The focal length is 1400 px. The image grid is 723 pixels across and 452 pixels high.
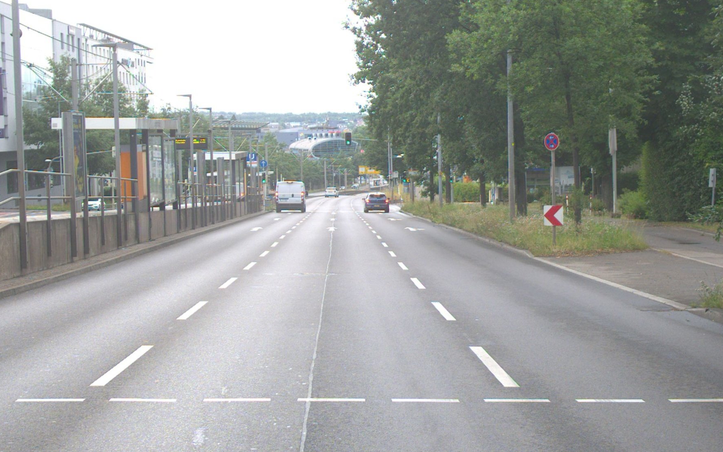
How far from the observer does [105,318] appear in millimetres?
17317

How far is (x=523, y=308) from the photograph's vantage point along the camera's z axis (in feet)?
64.3

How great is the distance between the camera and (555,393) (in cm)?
1118

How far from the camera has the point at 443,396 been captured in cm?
1099

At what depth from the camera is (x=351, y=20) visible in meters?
47.7

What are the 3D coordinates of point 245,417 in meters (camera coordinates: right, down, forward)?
(-0.81, 1.33, 9.77)

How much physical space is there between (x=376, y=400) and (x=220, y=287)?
12.7 m

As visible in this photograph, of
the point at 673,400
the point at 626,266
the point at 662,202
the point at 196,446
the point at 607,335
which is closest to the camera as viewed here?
the point at 196,446

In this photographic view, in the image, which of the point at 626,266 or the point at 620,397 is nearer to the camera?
the point at 620,397

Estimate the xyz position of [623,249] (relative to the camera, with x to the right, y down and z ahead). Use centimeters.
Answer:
(652, 58, 3501)

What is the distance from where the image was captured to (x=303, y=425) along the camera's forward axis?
947 cm

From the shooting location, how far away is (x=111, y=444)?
8718mm

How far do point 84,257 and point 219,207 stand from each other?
95.6 ft

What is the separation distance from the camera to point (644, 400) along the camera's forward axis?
10768mm

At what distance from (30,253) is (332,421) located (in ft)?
50.9

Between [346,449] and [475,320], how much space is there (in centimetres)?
894

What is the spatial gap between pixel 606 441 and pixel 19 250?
1653 cm

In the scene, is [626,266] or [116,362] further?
[626,266]

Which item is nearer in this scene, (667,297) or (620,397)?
(620,397)

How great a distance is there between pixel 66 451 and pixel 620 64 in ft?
94.5

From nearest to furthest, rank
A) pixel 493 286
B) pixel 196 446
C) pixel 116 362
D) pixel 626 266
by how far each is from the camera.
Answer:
pixel 196 446
pixel 116 362
pixel 493 286
pixel 626 266

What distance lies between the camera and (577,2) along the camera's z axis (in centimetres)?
3839

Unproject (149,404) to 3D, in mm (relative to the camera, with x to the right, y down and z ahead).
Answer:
(-1568, 1307, 10351)
